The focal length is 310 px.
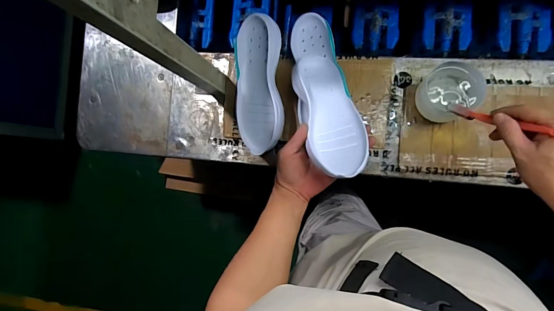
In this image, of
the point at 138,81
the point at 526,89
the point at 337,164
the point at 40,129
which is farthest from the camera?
the point at 40,129

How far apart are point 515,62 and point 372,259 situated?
0.487 meters

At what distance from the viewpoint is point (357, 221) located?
2.151ft

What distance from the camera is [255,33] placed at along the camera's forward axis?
1.971 ft

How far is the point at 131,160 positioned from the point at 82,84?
2.507 ft

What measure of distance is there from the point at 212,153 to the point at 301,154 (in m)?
0.248

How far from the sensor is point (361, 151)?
467mm

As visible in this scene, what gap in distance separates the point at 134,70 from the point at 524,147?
0.738 m

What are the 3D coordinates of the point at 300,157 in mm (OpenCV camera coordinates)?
(38, 4, 501)

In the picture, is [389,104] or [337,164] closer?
[337,164]

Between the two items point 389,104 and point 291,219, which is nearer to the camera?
point 291,219

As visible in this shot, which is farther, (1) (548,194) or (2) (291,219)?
(2) (291,219)

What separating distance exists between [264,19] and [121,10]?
0.266 metres

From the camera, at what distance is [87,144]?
0.747m

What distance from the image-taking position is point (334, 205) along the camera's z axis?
72.1 centimetres

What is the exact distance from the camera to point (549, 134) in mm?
318

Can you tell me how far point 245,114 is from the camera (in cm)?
62.1

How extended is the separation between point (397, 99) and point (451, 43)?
0.540ft

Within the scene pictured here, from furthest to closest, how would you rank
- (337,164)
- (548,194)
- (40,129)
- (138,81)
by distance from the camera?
(40,129)
(138,81)
(337,164)
(548,194)

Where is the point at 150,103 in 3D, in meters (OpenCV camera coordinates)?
(-0.282, -0.116, 0.716)

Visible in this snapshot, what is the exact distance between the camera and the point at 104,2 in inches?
13.44

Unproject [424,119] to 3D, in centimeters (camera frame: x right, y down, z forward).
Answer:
(28.0, -6.8, 57.7)

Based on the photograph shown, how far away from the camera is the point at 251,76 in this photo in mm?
613
